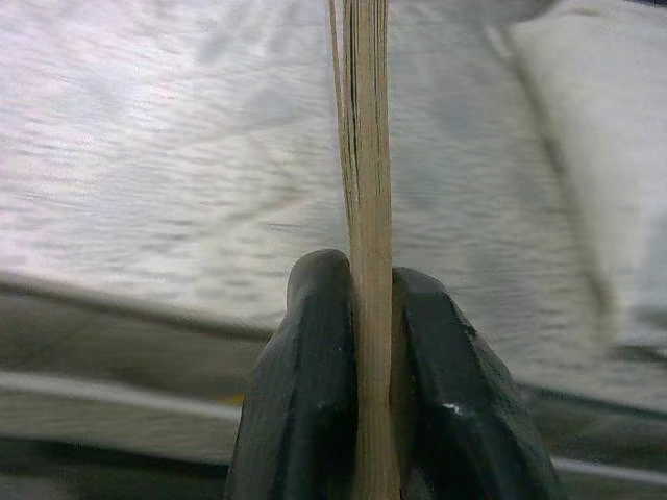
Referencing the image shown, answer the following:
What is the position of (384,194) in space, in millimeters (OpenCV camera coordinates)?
(9, -11, 80)

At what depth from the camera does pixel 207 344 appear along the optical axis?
26.9 centimetres

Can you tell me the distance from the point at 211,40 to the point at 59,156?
0.263 metres

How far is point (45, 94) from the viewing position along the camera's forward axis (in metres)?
0.362

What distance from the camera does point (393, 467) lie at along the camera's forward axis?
0.074 meters

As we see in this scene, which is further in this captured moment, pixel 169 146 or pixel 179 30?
pixel 179 30

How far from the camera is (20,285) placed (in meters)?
0.253

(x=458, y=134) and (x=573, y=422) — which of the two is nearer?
(x=573, y=422)

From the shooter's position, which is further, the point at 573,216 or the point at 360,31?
the point at 573,216

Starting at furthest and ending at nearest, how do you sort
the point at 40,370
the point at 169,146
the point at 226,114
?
the point at 226,114
the point at 169,146
the point at 40,370

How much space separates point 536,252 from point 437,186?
0.115 meters

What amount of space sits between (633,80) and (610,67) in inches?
1.76

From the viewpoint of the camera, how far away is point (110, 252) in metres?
0.281

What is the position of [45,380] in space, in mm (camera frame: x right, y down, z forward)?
(-190, 85, 278)

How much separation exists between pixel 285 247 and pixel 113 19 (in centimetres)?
36.6

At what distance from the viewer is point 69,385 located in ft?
0.921

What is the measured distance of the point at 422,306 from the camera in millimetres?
72

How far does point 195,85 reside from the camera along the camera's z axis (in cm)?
43.2

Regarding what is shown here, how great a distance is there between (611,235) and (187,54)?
46.3 centimetres

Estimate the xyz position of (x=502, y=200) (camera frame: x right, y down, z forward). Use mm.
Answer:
(180, -53, 455)

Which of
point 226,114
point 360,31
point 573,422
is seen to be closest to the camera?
point 360,31

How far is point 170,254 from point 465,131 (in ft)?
1.322

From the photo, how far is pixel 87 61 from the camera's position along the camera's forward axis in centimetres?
40.8
